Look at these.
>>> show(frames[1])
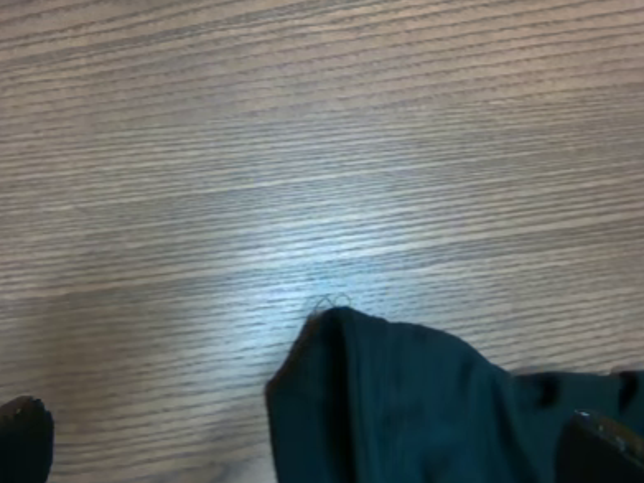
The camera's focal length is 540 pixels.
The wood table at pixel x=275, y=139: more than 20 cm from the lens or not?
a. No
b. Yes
b

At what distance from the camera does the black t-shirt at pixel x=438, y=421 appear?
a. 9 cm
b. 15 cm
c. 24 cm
c

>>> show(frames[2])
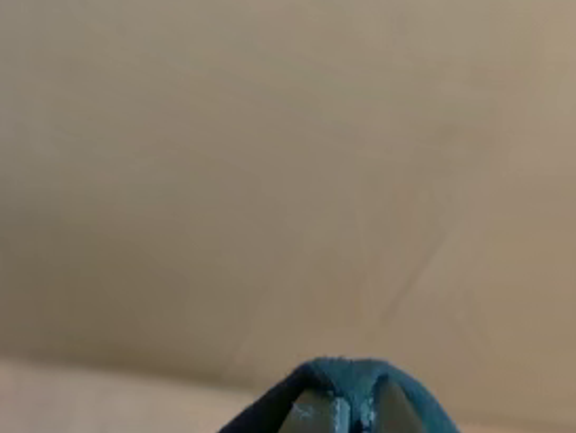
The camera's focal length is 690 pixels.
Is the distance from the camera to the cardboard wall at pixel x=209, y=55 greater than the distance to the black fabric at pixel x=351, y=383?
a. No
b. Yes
b

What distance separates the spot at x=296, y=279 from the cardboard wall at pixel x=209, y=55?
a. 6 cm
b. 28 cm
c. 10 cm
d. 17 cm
b

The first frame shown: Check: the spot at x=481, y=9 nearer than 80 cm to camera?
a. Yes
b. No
a

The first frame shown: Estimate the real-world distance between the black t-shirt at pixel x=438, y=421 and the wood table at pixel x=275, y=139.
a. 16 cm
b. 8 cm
a

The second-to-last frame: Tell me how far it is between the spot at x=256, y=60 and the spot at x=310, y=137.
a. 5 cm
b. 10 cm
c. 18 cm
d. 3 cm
a

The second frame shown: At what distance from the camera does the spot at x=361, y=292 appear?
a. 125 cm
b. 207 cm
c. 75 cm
c

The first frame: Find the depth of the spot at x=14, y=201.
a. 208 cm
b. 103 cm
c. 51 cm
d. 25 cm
d

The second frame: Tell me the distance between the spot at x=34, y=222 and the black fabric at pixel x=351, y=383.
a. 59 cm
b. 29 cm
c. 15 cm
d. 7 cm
a

